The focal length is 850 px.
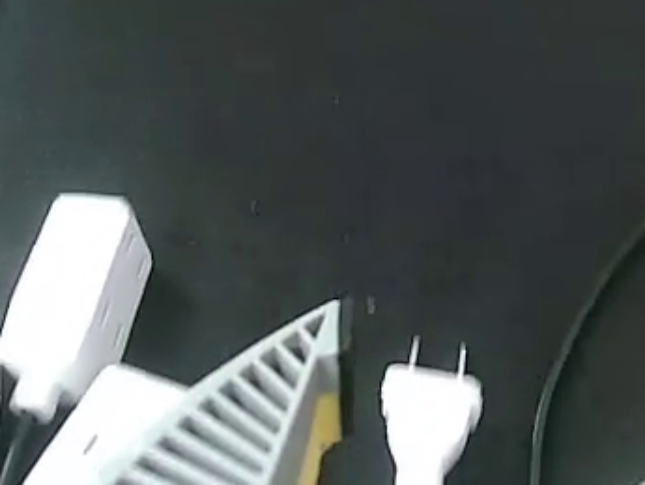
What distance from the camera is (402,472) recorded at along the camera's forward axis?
0.196 meters

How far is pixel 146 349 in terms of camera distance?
23.9 centimetres

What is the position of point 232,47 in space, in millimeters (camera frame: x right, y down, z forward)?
(-34, -73, 320)

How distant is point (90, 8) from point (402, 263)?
17.7 centimetres

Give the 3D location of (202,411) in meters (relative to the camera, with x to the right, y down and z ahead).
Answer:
(-0.014, 0.019, 0.102)

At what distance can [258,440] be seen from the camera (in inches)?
3.88

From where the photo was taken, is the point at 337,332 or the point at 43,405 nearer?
the point at 337,332

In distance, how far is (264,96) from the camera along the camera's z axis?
0.988ft

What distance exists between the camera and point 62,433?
0.674 feet

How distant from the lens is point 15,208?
275 millimetres

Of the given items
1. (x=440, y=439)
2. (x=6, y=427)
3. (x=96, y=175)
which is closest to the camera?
(x=440, y=439)

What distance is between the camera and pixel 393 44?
12.44 inches

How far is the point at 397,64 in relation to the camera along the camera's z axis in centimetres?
30.9

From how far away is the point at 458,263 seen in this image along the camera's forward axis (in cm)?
24.9

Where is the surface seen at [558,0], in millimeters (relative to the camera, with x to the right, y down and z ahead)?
(94, -96, 327)

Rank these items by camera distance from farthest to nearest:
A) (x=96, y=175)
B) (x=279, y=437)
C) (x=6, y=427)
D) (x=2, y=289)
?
1. (x=96, y=175)
2. (x=2, y=289)
3. (x=6, y=427)
4. (x=279, y=437)

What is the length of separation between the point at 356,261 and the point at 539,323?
56mm

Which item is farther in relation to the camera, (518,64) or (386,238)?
(518,64)

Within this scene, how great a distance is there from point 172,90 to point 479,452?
6.66 inches

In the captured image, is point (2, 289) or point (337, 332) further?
point (2, 289)

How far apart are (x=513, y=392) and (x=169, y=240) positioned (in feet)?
0.365

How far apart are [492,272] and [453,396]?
0.165ft

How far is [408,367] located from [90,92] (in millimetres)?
158
